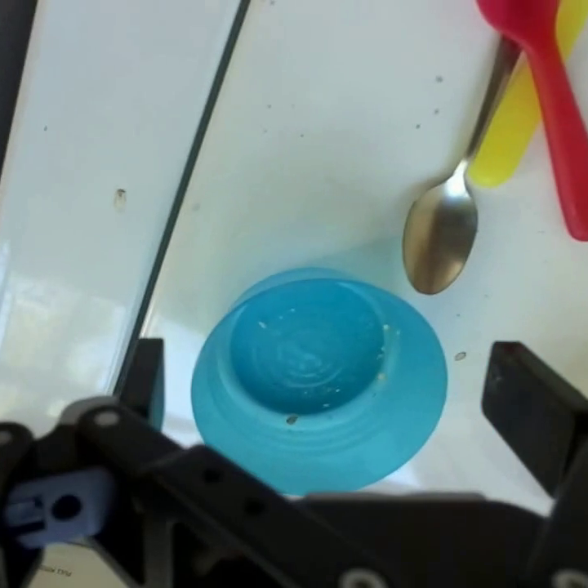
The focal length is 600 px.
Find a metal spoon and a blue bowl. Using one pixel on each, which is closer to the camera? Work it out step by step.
Metal spoon: pixel (443, 213), depth ≈ 28.0 cm
Blue bowl: pixel (319, 385), depth ≈ 33.0 cm
Compare the depths: 28.0 < 33.0
Closer to the camera: metal spoon
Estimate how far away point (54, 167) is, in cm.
28.5
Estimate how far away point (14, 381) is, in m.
0.334
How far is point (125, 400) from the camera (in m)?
0.126
